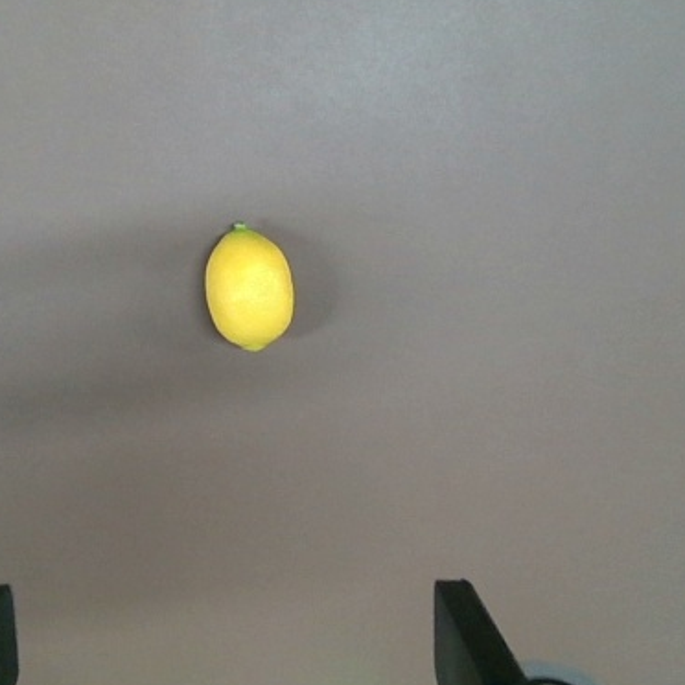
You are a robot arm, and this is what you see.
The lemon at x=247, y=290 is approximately 3.1 inches in width.
